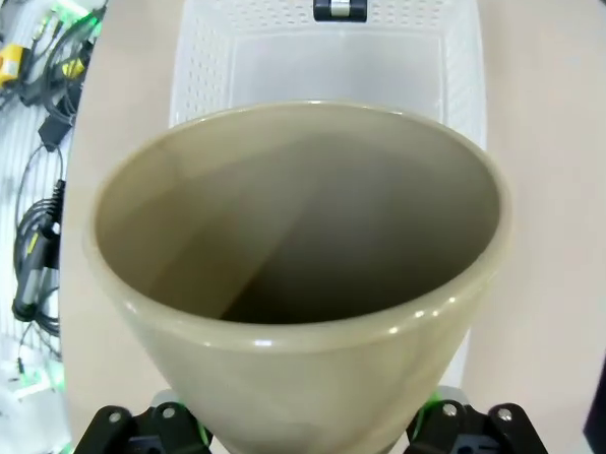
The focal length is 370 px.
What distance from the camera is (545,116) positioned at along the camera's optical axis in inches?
10.62

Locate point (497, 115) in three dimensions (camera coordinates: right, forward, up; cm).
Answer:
(16.7, 27.9, 9.8)

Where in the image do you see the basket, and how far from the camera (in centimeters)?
(207,60), 27.7 centimeters

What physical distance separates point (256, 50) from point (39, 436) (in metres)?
0.689

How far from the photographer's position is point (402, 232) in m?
0.123

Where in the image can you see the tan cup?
(304, 282)

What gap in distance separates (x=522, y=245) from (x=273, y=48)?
282mm

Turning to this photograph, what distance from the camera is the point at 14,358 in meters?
0.532

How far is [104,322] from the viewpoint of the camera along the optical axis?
1.132 ft

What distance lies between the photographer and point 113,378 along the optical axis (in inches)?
13.51

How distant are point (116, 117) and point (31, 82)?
370mm

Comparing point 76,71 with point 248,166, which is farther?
point 76,71

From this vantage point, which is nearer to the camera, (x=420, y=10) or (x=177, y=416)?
(x=177, y=416)

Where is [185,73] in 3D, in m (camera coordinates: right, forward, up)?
(-0.084, 0.242, 0.111)

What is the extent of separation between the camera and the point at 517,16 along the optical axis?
27.4cm

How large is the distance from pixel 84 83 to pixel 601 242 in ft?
1.853

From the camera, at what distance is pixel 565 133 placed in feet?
0.872

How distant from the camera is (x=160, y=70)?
33.8cm

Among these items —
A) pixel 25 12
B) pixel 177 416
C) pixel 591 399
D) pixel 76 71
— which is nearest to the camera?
pixel 177 416
